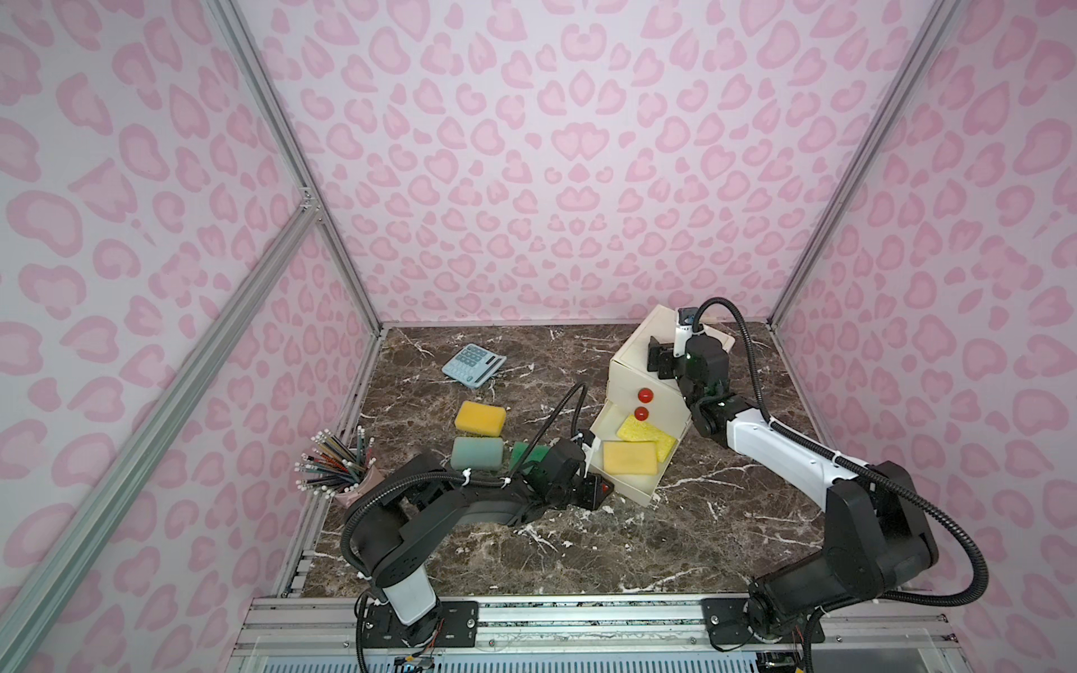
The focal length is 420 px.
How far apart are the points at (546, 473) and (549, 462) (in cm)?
2.0
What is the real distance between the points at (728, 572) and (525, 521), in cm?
43.1
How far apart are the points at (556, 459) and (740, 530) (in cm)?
44.5
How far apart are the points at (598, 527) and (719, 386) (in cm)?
39.7
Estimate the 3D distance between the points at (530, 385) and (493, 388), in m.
0.098
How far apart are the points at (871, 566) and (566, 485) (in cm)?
43.3
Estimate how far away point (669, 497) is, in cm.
90.3
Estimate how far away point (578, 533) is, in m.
0.856
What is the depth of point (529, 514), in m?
0.671
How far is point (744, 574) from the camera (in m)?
0.805
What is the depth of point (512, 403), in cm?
105.8
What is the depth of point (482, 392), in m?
1.084
